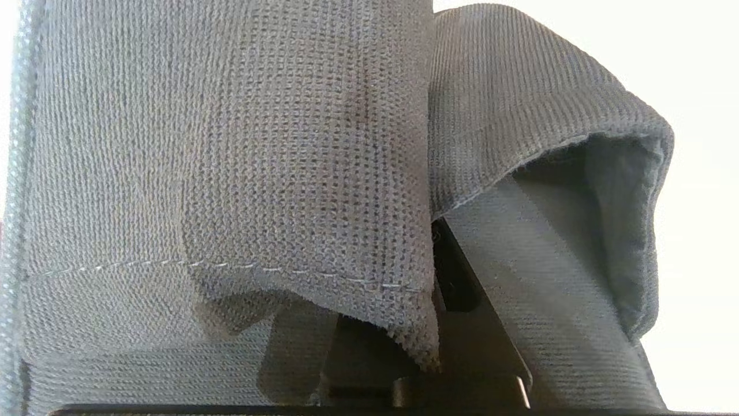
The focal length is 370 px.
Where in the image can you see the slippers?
(288,173)

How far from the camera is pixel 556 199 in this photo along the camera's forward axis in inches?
5.90

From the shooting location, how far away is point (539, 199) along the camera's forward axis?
0.148 m
